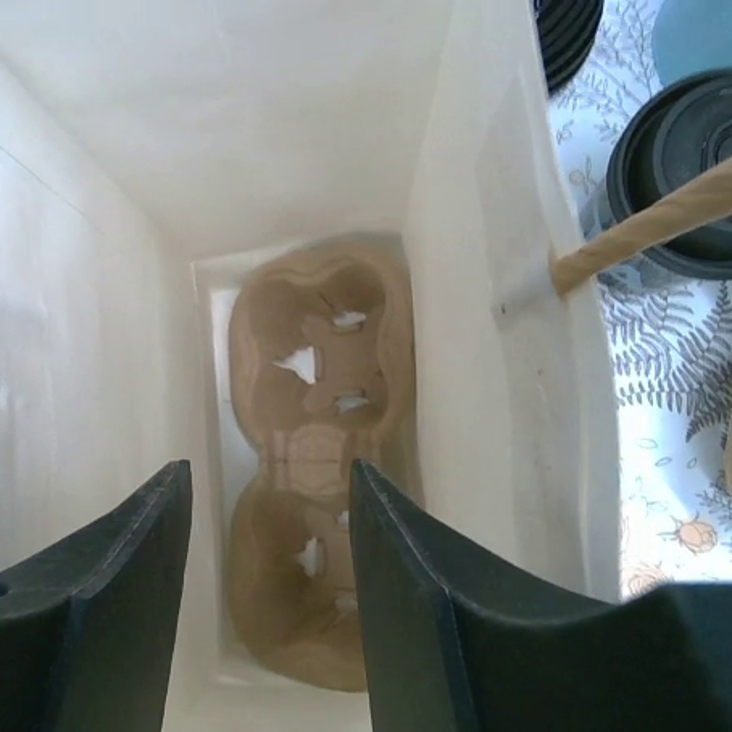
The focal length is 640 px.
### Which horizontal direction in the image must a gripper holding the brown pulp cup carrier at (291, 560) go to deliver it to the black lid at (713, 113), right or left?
right

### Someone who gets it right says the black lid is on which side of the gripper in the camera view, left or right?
right

